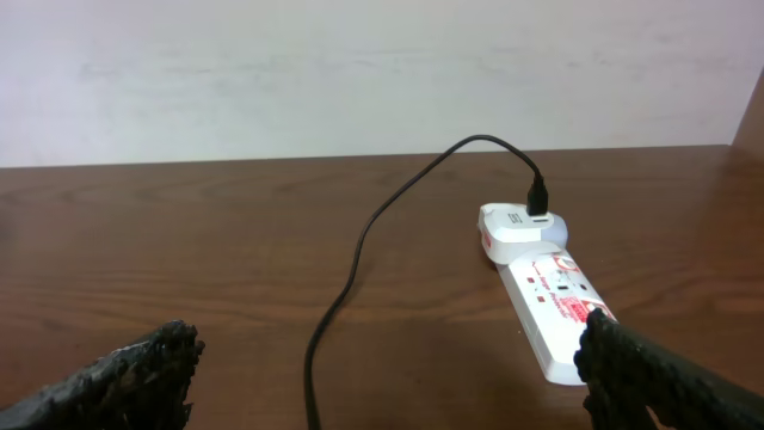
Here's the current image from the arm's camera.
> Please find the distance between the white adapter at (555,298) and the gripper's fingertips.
Close to 25.2 cm.
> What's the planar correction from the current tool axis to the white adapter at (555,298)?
It's 13.8 cm to the right and 11.5 cm down.
